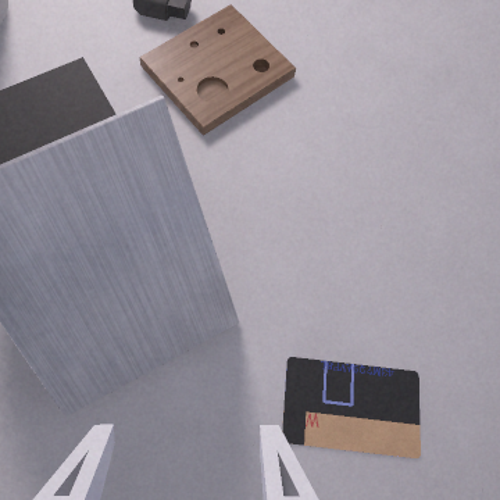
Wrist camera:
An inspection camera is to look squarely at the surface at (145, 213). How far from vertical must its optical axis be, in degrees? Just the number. 56
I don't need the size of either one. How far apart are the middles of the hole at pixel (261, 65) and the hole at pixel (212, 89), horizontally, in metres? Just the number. 0.05
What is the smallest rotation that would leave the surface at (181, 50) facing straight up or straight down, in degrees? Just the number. 0
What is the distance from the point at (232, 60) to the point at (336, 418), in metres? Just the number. 0.28
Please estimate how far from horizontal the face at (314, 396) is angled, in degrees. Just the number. 0
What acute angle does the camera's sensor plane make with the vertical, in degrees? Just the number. 67
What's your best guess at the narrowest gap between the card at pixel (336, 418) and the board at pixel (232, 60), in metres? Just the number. 0.18
